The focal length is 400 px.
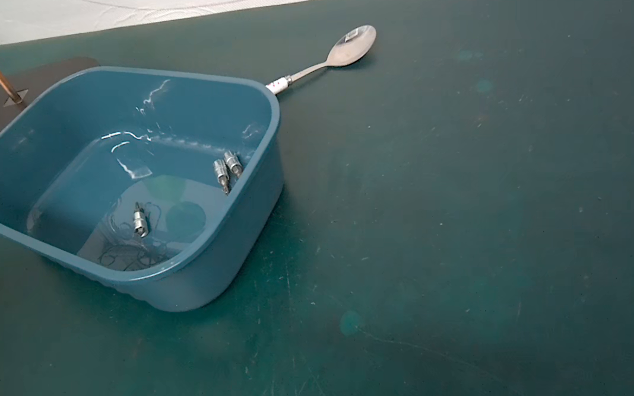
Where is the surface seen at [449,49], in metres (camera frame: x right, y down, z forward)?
(0.119, -0.127, 0.413)

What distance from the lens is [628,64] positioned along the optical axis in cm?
36.4

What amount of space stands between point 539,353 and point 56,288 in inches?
12.79

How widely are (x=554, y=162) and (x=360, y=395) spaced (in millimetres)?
204

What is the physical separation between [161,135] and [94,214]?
9.2 centimetres

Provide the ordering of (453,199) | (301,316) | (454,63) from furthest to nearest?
(454,63), (453,199), (301,316)

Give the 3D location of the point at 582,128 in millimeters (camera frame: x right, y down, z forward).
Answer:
(185, -43, 324)

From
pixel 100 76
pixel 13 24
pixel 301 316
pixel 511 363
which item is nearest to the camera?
pixel 511 363

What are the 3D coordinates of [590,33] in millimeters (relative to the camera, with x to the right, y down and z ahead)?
(229, -129, 397)

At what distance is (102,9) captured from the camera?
0.531 m

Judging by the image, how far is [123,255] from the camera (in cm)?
29.3

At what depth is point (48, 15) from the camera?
21.28 inches

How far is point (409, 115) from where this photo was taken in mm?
358

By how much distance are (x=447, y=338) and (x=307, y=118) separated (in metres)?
0.215

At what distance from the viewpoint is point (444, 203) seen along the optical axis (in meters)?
0.295

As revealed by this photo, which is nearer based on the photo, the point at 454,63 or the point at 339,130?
the point at 339,130

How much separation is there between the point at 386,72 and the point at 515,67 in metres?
0.105

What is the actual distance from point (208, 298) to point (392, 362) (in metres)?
0.118

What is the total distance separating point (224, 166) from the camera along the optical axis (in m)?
0.333

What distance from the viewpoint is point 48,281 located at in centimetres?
28.7

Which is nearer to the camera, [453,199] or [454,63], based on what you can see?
[453,199]

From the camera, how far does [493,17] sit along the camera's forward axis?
1.430 feet
